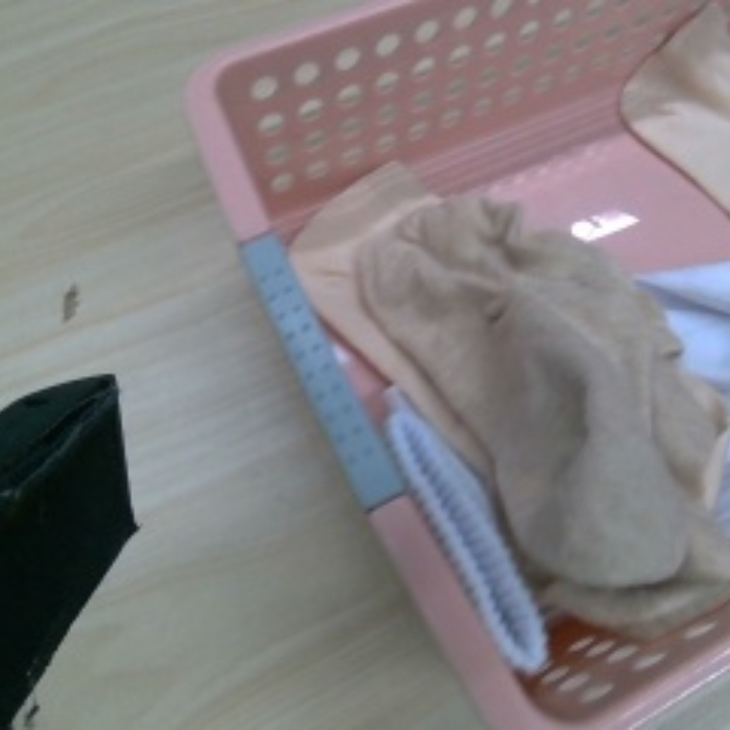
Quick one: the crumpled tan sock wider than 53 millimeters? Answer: yes
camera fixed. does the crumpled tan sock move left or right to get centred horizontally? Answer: left
